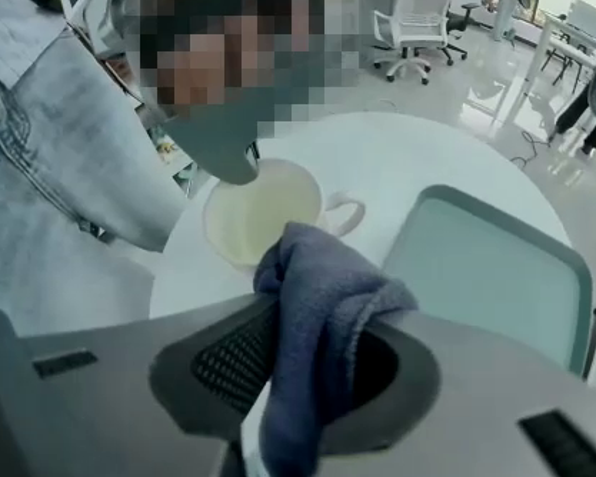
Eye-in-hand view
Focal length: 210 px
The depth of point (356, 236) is 216 millimetres.
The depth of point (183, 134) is 83 millimetres.
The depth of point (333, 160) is 262 millimetres.
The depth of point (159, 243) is 381 millimetres.
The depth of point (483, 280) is 176 millimetres.
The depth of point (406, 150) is 252 millimetres.
